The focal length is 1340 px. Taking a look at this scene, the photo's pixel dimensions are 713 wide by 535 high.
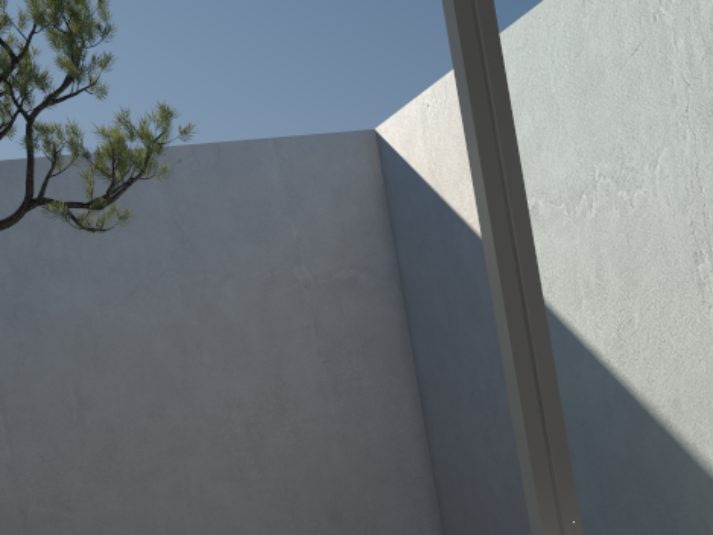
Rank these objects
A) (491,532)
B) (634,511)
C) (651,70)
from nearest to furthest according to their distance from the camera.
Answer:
1. (634,511)
2. (651,70)
3. (491,532)

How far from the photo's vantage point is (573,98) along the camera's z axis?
4.39ft

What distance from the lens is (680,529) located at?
1295 mm

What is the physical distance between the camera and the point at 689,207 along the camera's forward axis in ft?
4.47

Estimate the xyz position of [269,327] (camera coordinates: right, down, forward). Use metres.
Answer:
(-0.47, 0.33, 7.38)

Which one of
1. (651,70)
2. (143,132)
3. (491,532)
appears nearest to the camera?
(651,70)

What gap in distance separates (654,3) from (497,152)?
9.6 inches

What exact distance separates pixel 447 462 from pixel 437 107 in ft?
6.24

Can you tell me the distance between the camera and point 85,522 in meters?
6.82

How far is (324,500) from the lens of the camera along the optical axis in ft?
24.0

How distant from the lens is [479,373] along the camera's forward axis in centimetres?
693

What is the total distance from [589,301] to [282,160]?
20.8 ft

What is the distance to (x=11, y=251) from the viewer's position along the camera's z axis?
696cm

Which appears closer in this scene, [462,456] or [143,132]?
[143,132]

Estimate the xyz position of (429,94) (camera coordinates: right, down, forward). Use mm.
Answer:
(373, -874, 7156)

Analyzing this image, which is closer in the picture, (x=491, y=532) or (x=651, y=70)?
(x=651, y=70)

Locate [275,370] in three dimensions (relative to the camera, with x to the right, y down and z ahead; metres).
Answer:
(-0.44, 0.56, 7.35)

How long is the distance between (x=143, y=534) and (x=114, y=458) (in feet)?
1.40

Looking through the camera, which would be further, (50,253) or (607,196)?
(50,253)

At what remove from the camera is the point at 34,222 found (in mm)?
7028

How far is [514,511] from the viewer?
22.0 ft

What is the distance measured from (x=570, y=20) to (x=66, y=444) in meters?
5.88

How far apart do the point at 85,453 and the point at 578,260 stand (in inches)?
232
